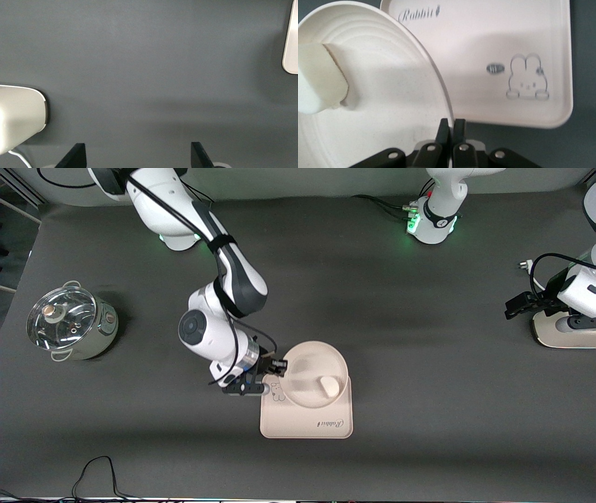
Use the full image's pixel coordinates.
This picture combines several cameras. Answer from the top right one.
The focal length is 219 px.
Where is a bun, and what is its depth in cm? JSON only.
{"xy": [312, 80], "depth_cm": 18.5}
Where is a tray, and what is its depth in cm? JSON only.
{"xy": [506, 23], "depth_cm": 30.9}
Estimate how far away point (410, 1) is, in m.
0.368
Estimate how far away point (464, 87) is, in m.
0.342
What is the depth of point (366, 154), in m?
0.212
